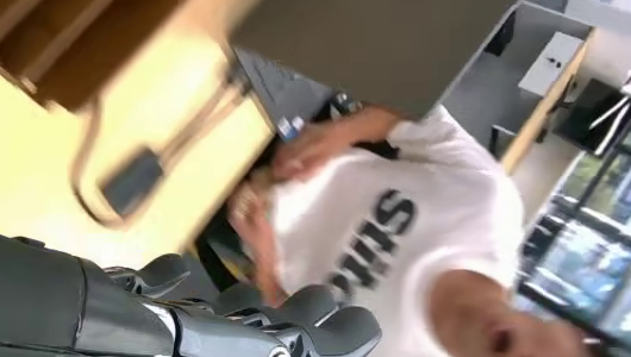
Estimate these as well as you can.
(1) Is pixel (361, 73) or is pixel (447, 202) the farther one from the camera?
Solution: pixel (447, 202)
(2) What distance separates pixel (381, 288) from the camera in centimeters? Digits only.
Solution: 80.5
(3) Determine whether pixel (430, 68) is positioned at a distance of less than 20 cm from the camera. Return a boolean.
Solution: False
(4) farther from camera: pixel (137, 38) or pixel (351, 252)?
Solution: pixel (351, 252)
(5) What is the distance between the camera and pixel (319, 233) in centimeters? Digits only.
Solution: 86.3
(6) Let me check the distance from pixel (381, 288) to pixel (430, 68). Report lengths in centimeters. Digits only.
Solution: 45.0
